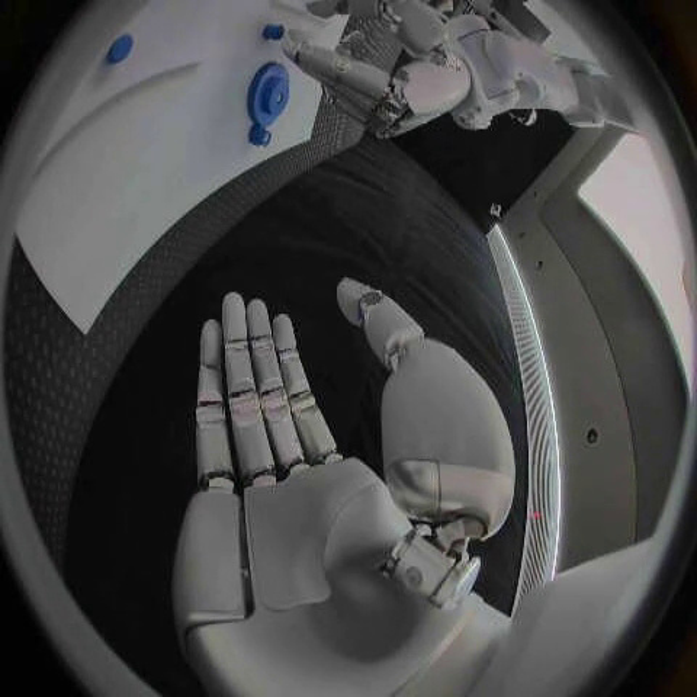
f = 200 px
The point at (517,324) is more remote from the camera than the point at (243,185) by 1.192m.
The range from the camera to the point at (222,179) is 0.166m.
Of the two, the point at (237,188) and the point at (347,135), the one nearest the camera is the point at (237,188).
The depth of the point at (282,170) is 0.288m.
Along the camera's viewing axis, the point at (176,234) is 0.148m out.
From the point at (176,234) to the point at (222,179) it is 0.073m.
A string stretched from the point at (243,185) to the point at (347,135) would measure 0.448m.
